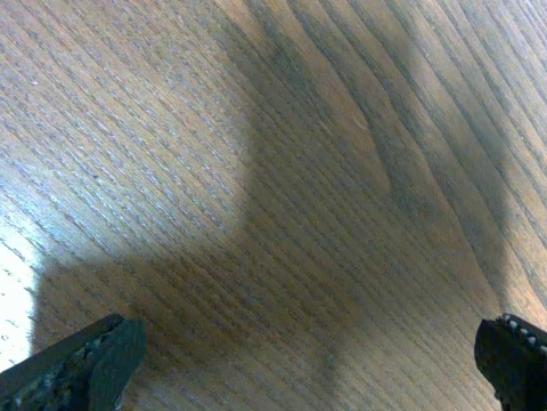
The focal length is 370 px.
how far away is the point at (300, 271) from the point at (277, 300)
Report lengths in centimetres. Leave out the unit.
1.1
Compute the depth of the point at (277, 300) in camera coordinates. Report lengths in centimetres. Leave out the unit.
11.5
I need to know which of the point at (353, 263) and the point at (504, 363) is farther from the camera.
point at (353, 263)
What's the camera depth reading for the point at (308, 119), in centimetres? Leave out the unit.
11.9
i need the depth for the point at (300, 271)
Report lengths in centimetres. Leave out the unit.
11.7
Distance of the point at (259, 270) from the lens, in centimetres? Leave out the unit.
11.4
What's the distance from my viewpoint to the point at (342, 325), in centimetres? Leave out the unit.
12.0
